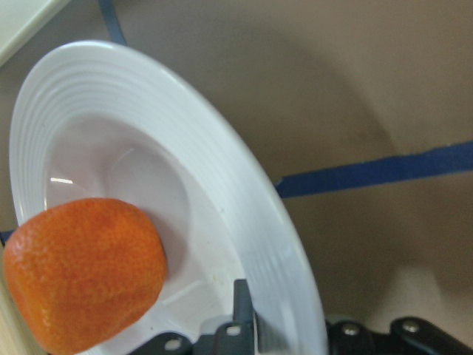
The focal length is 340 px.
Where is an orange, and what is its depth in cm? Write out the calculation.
Location: (84, 264)
Edge pixels: (55, 207), (118, 331)
Size in the image = sqrt((118 - 55)**2 + (331 - 207)**2) = 139 px
Real size ~ 6.6 cm
Depth = focal length * real size / size in the image = 340 * 6.6 / 139 = 16.1 cm
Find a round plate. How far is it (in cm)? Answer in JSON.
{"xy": [107, 125], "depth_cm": 15.7}
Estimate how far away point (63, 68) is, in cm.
14.9
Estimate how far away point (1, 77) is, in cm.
23.8
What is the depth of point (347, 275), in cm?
14.5
